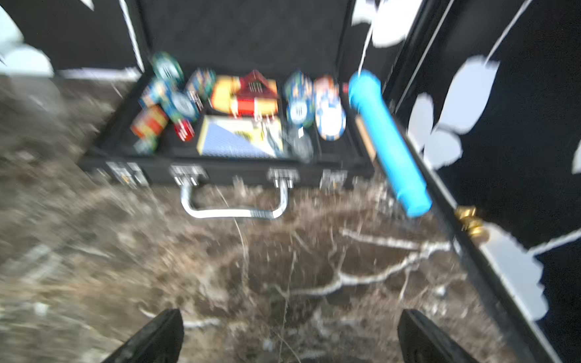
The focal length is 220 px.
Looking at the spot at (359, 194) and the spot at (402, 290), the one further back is the spot at (359, 194).
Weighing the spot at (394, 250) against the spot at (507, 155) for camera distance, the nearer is the spot at (394, 250).
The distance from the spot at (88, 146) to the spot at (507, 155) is 47.4 cm.
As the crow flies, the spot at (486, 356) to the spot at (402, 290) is 7.0 cm.
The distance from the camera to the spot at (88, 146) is 21.9 cm.
